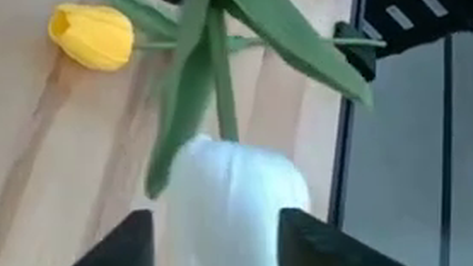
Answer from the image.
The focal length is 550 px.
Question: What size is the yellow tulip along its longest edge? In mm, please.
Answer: close to 45 millimeters

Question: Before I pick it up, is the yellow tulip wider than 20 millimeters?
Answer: Yes.

